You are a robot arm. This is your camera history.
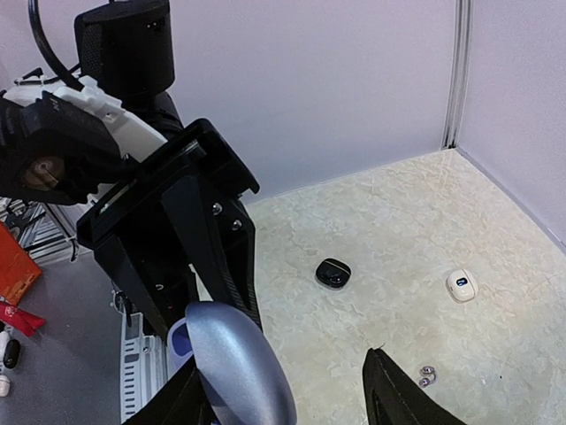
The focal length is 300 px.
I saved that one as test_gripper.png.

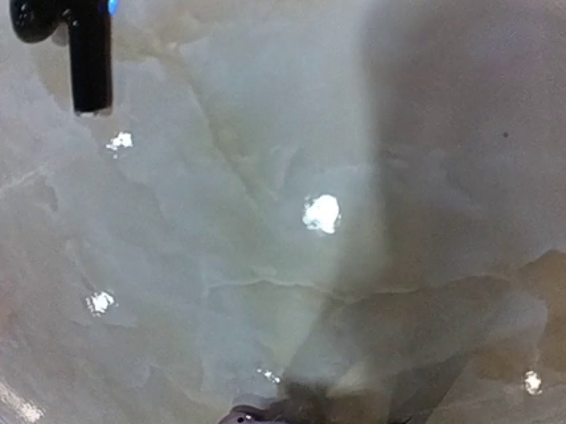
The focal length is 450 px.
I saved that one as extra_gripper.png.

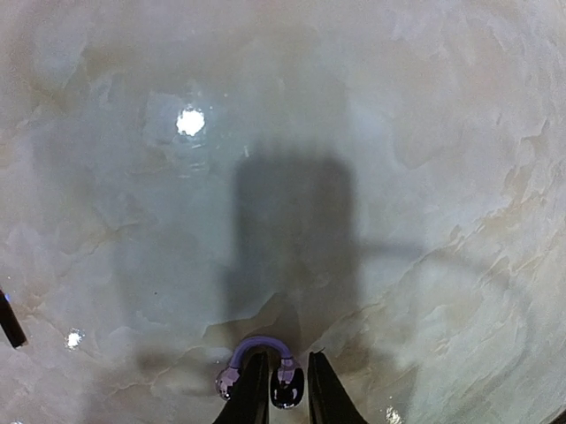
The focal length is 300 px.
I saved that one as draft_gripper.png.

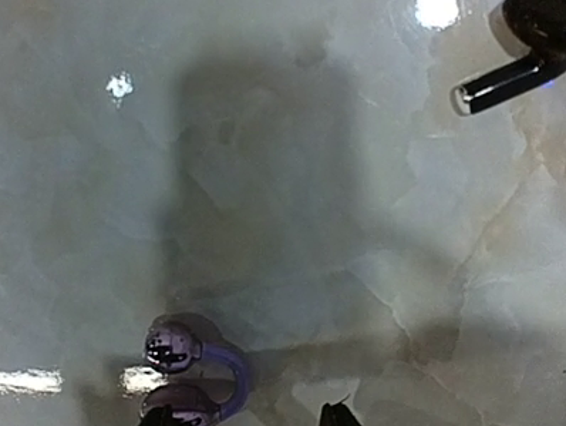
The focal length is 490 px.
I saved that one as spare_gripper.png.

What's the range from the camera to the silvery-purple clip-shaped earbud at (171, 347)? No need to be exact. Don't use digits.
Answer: ten centimetres
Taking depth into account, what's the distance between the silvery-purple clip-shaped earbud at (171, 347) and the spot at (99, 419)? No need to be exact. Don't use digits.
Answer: five centimetres
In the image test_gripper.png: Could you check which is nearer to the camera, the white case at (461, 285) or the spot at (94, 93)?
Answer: the spot at (94, 93)
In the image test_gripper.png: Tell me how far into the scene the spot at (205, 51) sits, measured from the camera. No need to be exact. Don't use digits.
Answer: forty-seven centimetres
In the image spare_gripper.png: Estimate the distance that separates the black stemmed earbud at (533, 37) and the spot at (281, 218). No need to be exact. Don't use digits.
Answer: six centimetres
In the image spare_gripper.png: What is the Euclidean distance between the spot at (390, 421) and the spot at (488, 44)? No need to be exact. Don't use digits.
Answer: nine centimetres
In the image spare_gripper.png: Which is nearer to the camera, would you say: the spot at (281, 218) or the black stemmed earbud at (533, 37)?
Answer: the black stemmed earbud at (533, 37)
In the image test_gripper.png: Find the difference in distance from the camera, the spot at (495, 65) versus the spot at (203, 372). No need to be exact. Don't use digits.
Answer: forty-two centimetres
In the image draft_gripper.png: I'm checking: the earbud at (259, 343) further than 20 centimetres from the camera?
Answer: no
